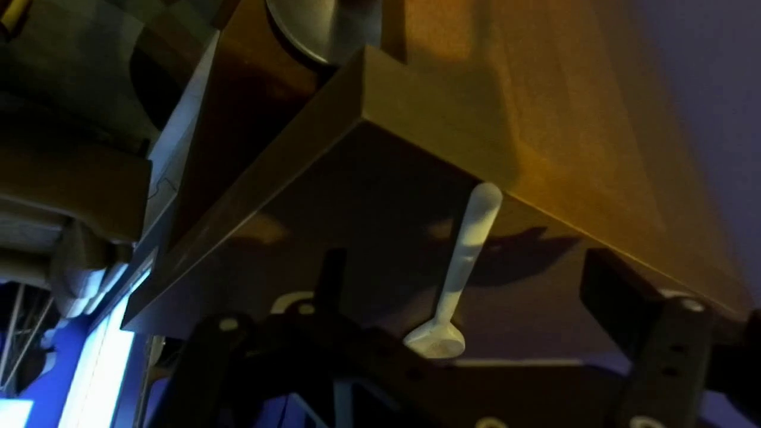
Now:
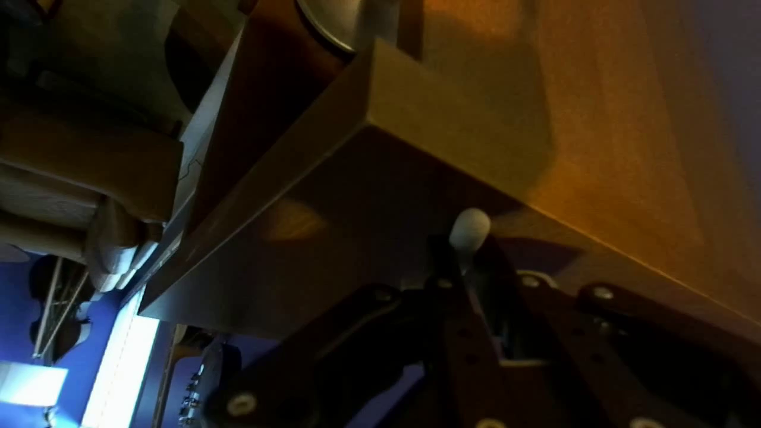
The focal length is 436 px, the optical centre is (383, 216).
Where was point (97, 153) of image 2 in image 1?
[61, 174]
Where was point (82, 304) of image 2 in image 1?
[47, 332]
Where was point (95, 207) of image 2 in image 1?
[60, 230]
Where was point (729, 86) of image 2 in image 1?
[680, 87]
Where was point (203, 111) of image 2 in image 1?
[171, 128]
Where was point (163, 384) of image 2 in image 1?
[139, 409]
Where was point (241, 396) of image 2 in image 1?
on the gripper
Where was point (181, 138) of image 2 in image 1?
[149, 156]
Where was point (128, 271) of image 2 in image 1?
[96, 295]
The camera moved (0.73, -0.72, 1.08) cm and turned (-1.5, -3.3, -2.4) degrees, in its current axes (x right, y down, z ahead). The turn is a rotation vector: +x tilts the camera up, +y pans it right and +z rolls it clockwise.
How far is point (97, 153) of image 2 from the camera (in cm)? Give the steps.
In image 1: (61, 174)
Lens distortion: small
With the camera's turn undone = (61, 174) rotated by (1.5, 3.3, 2.4) degrees = (99, 152)
Shift in x = 99 − 97 = 2 px, too small to triangulate
Estimated depth ≈ 218.7 cm
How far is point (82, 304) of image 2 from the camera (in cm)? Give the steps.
In image 1: (47, 332)
Lens distortion: small
With the camera's turn undone = (47, 332) rotated by (1.5, 3.3, 2.4) degrees = (83, 302)
Shift in y = 302 − 304 = -2 px, too small to triangulate
Estimated depth ≈ 391.4 cm
